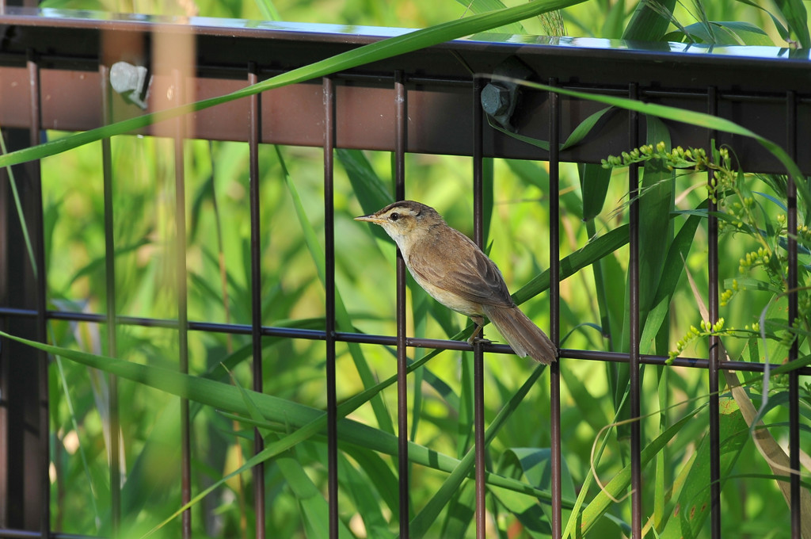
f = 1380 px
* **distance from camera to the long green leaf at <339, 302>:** 0.779 meters.
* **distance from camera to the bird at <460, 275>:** 0.764 meters.
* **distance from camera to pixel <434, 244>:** 0.783 meters.
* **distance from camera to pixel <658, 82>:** 0.660 meters.
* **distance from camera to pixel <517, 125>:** 0.691 meters.
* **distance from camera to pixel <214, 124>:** 0.742 meters.
